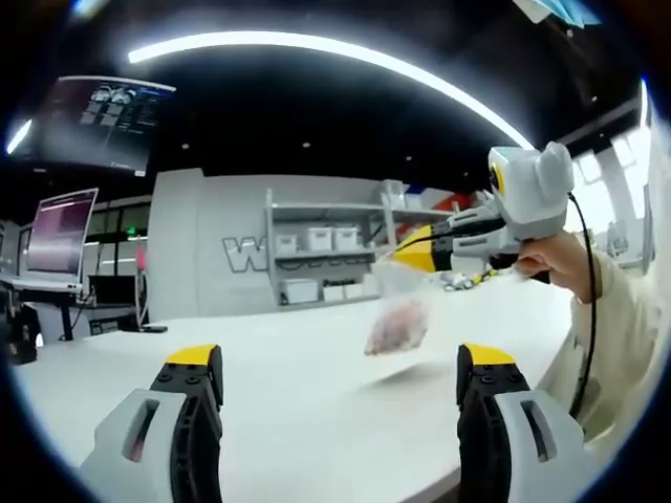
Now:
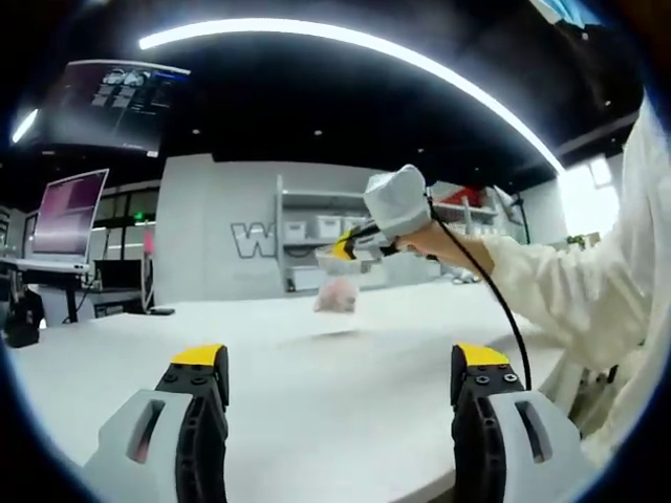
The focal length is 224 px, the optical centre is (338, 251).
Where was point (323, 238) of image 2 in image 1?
[314, 250]
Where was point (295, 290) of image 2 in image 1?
[288, 303]
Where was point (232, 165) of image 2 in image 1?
[222, 179]
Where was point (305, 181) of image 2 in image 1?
[295, 194]
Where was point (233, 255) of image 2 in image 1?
[225, 269]
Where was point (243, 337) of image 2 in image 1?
[238, 353]
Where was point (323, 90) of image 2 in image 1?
[311, 102]
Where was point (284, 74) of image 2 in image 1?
[272, 87]
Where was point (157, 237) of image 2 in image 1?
[149, 252]
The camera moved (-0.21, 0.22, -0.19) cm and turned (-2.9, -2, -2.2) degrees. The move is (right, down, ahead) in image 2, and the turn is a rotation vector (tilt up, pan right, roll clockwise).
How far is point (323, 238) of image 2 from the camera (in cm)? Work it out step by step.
Same point in image 1: (314, 250)
Lens distortion: small
Corrected for the turn = (314, 250) rotated by (2.9, 2, 2.2) degrees = (322, 238)
Shift in x = 322 - 323 = -1 px, too small to triangulate
Estimated depth ≈ 246.5 cm
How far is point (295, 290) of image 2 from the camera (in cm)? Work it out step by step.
Same point in image 1: (288, 303)
Lens distortion: small
Corrected for the turn = (288, 303) rotated by (2.9, 2, 2.2) degrees = (295, 289)
Shift in y = 289 - 290 = -1 px, too small to triangulate
Estimated depth ≈ 257.2 cm
